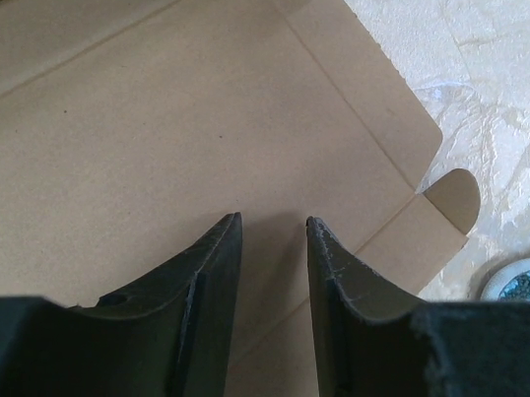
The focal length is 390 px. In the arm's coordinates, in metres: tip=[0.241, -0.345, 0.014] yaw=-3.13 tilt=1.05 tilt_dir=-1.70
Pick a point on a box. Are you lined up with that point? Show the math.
Box: at (165, 87)
Going straight down, the gripper lands at: (270, 227)
Error right in the image ≈ -0.043 m
Error up in the image ≈ 0.055 m
Image right, in the arm's axes = (cos(yaw), sin(yaw)) = (cos(-3.13), sin(-3.13)) = (-1.000, -0.012)
Image up, in the arm's axes = (-sin(yaw), cos(yaw)) = (0.012, -1.000)
Move = error right * image right + error up * image up = -0.043 * (-1.000, -0.012) + 0.055 * (0.012, -1.000) = (0.044, -0.054) m
New position = tip + move = (0.241, -0.345) + (0.044, -0.054) = (0.285, -0.399) m
Distance to move = sqrt(0.044^2 + (-0.054)^2) = 0.070 m
Lined up (within 0.02 m)? 0.070 >= 0.02, so no
